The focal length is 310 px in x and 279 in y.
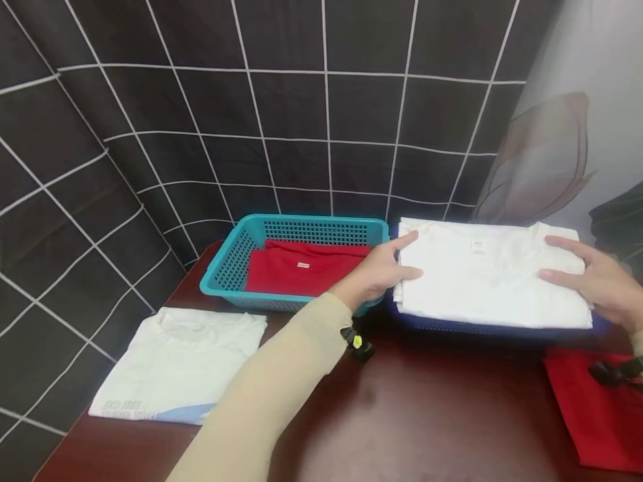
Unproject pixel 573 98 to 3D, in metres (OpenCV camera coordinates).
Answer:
(0.379, -0.240, 0.446)

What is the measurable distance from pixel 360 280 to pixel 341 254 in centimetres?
31.4

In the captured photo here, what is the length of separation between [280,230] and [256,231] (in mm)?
57

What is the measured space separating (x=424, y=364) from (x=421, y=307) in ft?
0.566

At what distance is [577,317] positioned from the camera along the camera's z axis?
39.5cm

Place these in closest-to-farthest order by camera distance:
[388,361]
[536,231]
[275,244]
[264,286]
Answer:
[536,231]
[388,361]
[264,286]
[275,244]

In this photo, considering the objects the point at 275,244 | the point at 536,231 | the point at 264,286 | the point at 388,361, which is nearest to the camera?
the point at 536,231

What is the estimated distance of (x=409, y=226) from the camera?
0.534 meters

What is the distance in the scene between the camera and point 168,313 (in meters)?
0.656

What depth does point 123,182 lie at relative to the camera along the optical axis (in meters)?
0.589

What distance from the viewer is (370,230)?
0.708 meters

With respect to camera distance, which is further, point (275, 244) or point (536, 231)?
point (275, 244)

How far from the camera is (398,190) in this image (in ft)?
2.090

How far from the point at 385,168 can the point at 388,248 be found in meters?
0.209

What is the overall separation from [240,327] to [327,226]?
310 millimetres

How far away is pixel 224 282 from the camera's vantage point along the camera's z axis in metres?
0.662

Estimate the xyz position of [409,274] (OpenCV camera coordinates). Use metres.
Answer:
(0.137, 0.058, 0.482)

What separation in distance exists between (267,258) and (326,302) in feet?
1.147

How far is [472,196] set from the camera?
0.610 m

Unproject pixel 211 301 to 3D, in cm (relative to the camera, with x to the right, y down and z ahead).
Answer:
(-23.6, 14.6, 70.1)

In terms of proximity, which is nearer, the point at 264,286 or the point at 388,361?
the point at 388,361

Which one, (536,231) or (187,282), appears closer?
(536,231)

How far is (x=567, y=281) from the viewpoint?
420 mm
